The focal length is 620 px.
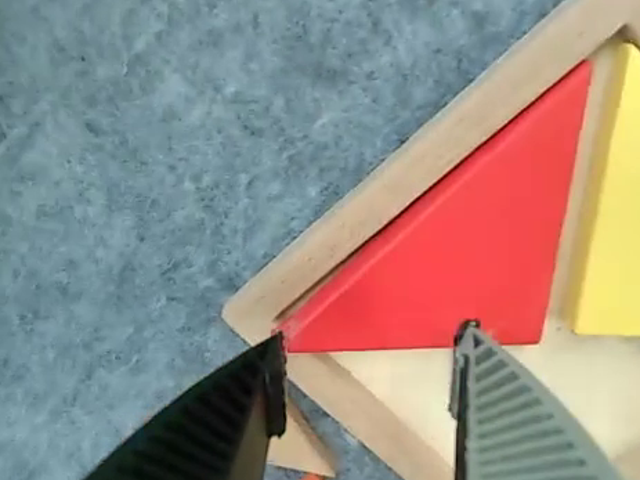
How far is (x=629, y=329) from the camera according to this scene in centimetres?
15.3

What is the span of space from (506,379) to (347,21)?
83 mm

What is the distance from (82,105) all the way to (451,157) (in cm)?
8.6

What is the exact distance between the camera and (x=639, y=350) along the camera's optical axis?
0.16 meters

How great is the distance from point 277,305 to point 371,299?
0.02m

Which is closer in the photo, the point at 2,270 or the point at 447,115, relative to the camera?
the point at 447,115

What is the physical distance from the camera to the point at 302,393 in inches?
6.90

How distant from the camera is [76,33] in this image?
14.1cm

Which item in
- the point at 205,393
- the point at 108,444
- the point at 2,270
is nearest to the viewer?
the point at 205,393

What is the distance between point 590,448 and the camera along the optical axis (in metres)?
0.09

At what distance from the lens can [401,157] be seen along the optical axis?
14.1 centimetres

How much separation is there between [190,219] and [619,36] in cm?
10.5

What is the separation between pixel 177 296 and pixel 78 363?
36 mm

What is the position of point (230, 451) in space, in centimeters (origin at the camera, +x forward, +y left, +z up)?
(9.6, 1.4, -3.3)

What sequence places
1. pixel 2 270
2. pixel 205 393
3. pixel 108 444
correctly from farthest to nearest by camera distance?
1. pixel 108 444
2. pixel 2 270
3. pixel 205 393

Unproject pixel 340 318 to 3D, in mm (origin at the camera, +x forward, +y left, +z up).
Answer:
(153, -5, -19)

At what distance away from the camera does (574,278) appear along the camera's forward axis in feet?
0.50

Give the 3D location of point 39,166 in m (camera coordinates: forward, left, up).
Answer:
(0.153, 0.068, 0.018)

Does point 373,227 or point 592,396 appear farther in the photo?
point 592,396

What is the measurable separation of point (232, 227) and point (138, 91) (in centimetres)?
3.8

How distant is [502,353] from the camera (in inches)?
4.55

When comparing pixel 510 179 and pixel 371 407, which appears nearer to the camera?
pixel 510 179

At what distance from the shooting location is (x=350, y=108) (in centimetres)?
14.5
